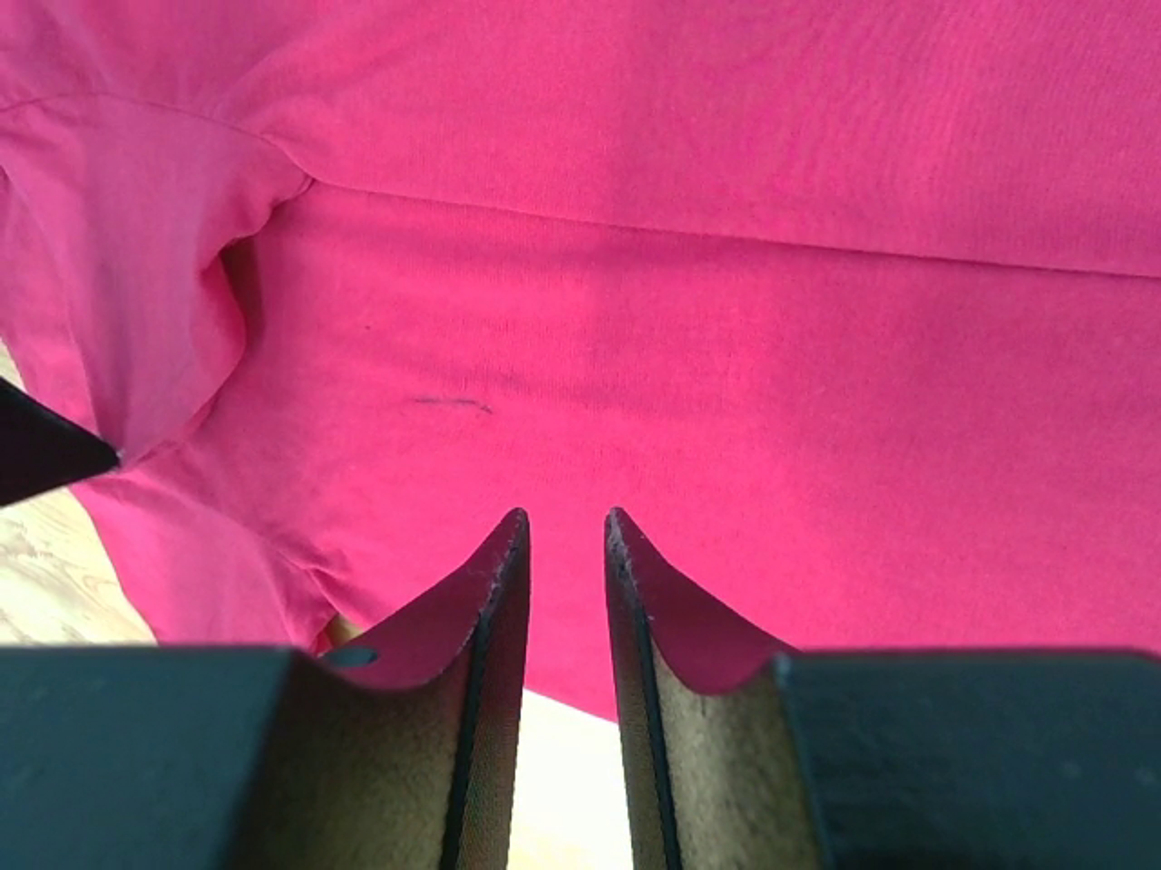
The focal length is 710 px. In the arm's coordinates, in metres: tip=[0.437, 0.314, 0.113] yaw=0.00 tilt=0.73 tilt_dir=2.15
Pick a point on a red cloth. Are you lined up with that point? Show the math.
Red cloth: pixel (784, 280)
Spot straight below the gripper: (695, 427)
Error right in the picture ≈ 0.025 m
Error up in the picture ≈ 0.047 m
Picture right, in the arm's axes = (cos(yaw), sin(yaw)) = (cos(0.00), sin(0.00)) = (1.000, 0.000)
Picture up, in the arm's axes = (-sin(yaw), cos(yaw)) = (0.000, 1.000)
Move = error right × picture right + error up × picture up = 0.025 × (1.000, 0.000) + 0.047 × (0.000, 1.000) = (0.025, 0.047) m
Target = tip + move = (0.437, 0.314) + (0.025, 0.047) = (0.462, 0.361) m
Length of the move = √(0.025² + 0.047²) = 0.053 m
Lined up (within 0.02 m)? 0.053 ≥ 0.02, so no
